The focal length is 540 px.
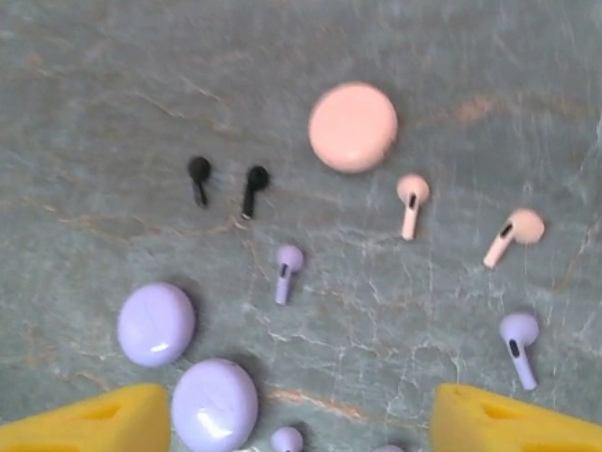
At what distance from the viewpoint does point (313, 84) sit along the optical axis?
330mm

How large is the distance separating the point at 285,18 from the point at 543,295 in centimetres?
23.3

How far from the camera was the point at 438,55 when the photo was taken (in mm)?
299

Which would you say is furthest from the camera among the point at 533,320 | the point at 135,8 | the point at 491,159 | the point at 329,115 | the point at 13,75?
the point at 13,75

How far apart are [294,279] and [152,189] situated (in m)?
0.127

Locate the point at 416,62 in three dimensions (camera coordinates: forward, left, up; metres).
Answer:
(0.304, -0.066, 0.093)

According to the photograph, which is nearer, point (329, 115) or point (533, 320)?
point (533, 320)

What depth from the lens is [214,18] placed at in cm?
38.0

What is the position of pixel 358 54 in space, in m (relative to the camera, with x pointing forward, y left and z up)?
(0.321, -0.035, 0.104)

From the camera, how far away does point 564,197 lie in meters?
0.254

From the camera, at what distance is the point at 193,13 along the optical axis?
0.390 metres

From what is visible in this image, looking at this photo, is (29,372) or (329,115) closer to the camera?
(329,115)

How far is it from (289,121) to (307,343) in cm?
13.3

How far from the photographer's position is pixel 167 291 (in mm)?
317

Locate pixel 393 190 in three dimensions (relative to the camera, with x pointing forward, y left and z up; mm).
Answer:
(291, -50, 19)

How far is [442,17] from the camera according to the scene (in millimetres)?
304

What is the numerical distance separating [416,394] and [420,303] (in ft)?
0.142

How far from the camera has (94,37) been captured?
43.3 centimetres

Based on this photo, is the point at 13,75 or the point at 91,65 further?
the point at 13,75

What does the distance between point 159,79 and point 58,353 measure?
203mm

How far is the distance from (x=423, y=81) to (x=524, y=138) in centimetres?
6.5

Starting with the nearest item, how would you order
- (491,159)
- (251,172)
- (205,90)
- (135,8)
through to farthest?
1. (491,159)
2. (251,172)
3. (205,90)
4. (135,8)

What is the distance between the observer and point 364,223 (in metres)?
0.293
